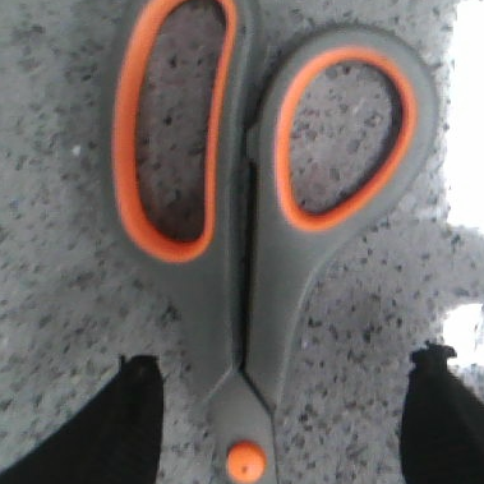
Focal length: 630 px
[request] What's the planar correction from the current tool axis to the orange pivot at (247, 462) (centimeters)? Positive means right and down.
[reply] (-0.9, 4.3)
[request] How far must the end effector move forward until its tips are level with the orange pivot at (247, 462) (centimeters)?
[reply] 3.4
